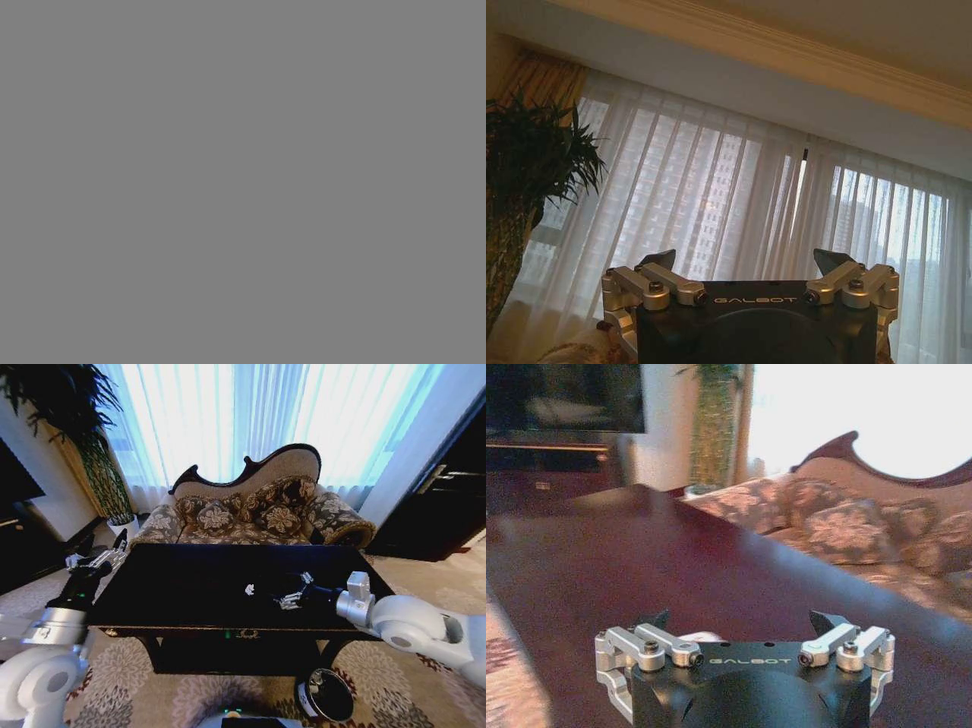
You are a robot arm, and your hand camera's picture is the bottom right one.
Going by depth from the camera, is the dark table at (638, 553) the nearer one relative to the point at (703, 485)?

Yes.

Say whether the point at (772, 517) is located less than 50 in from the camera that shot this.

No.

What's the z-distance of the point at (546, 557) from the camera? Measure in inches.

19.9 in.

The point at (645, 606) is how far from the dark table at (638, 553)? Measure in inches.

5.9 in.

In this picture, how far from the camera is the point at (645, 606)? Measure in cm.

41.3 cm.

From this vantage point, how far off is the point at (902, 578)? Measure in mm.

1175 mm.

